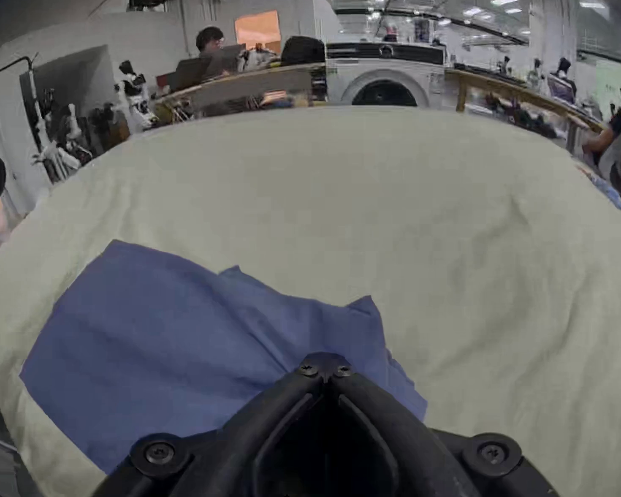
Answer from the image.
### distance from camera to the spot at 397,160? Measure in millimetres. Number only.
335

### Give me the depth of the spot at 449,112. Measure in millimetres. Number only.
713

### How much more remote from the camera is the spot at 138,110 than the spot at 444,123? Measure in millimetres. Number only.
2001

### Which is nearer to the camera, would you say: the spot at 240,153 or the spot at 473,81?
spot at 240,153

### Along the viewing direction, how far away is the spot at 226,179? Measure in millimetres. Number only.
332

